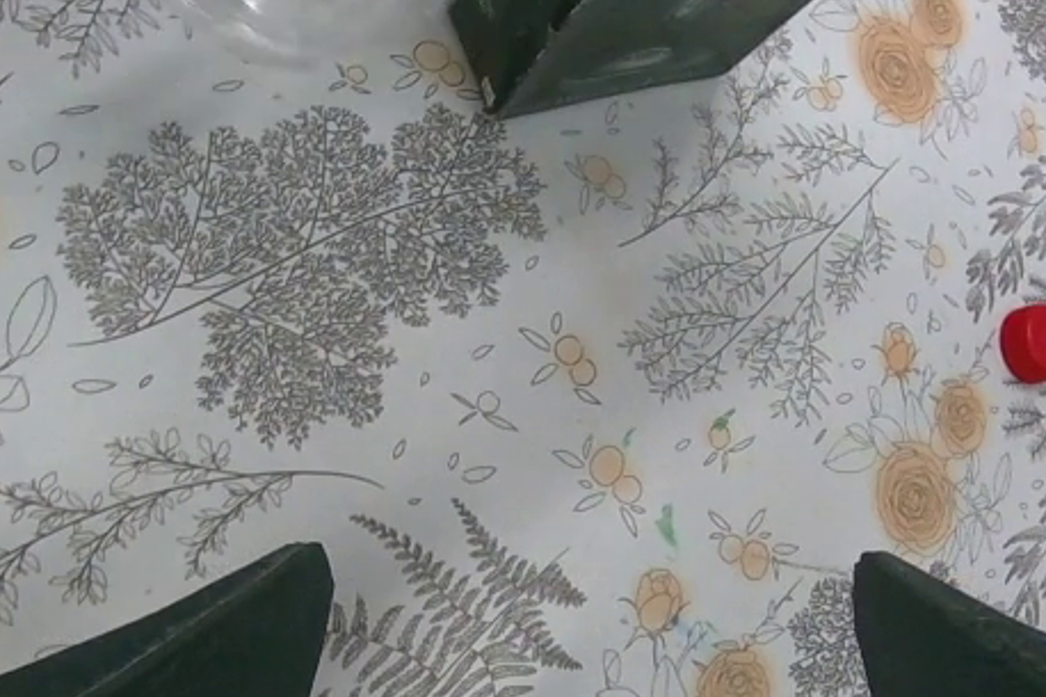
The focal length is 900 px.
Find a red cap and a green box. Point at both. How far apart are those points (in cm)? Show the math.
Red cap: at (1038, 343), depth ≈ 35.7 cm
Green box: at (581, 5), depth ≈ 21.5 cm
Offset in the image plane ≈ 19.1 cm
Depth offset = 35.7 - 21.5 = 14.2 cm
Total distance = sqrt(offset in the image plane^2 + depth offset^2) = sqrt(19.1^2 + 14.2^2) = 23.8 cm
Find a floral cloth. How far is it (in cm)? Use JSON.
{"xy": [597, 378], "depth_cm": 27.6}
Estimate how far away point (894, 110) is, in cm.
35.3
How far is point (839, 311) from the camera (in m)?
0.325
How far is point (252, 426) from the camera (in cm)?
22.9
